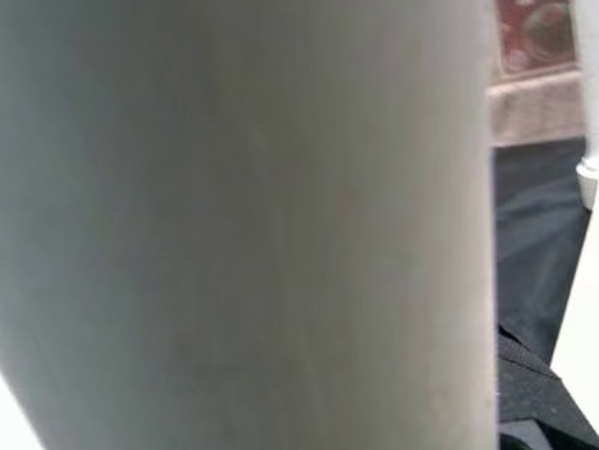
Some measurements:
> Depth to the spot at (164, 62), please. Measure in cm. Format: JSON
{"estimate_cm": 4}
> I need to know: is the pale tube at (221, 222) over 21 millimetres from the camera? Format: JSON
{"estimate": true}
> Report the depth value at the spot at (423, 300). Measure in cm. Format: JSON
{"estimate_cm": 5}
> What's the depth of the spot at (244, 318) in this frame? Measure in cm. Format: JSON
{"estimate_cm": 5}
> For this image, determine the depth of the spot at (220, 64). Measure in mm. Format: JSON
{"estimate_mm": 41}
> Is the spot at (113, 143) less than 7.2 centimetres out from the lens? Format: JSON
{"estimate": true}
